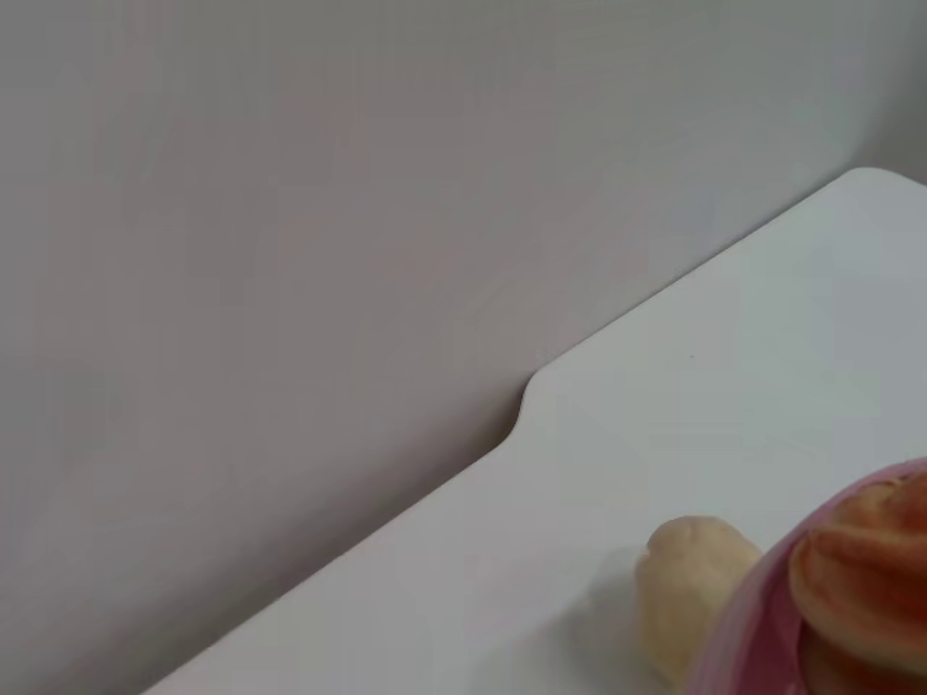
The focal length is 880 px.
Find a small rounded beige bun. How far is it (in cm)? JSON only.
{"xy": [694, 592], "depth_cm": 31.5}
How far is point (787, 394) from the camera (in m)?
0.473
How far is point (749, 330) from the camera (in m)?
0.512
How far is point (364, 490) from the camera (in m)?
0.408
